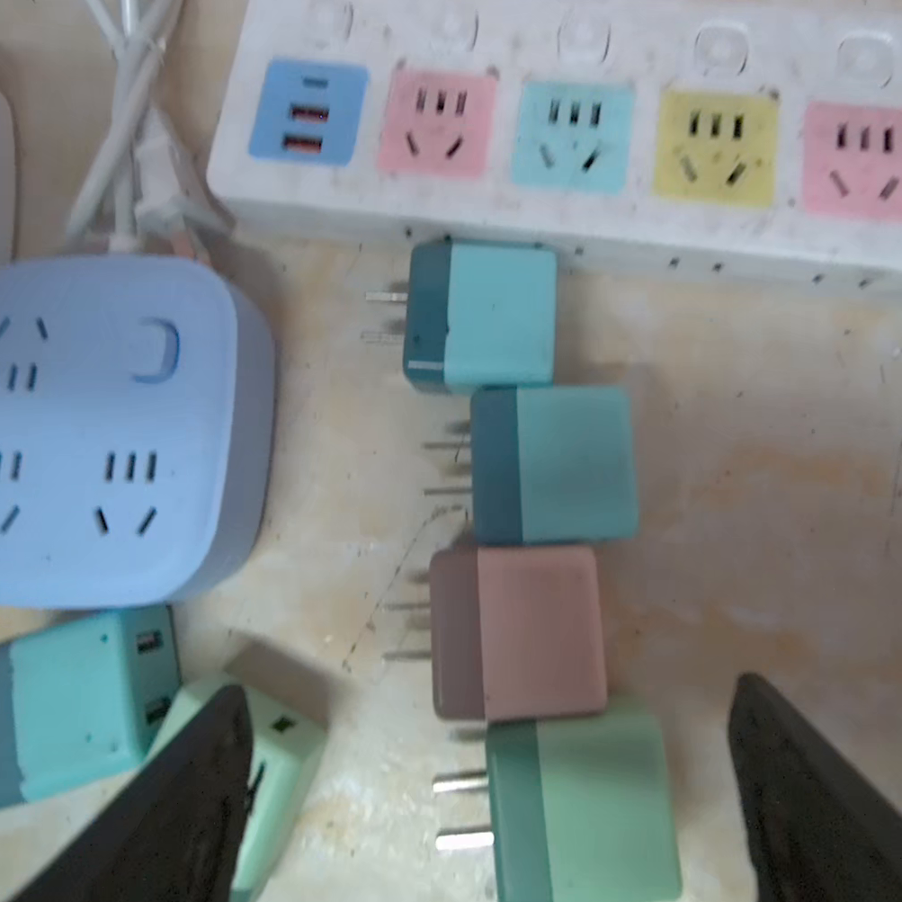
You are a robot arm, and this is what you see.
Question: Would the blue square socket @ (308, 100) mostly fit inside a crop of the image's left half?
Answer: Yes.

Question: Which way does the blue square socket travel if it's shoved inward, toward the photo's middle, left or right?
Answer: Right.

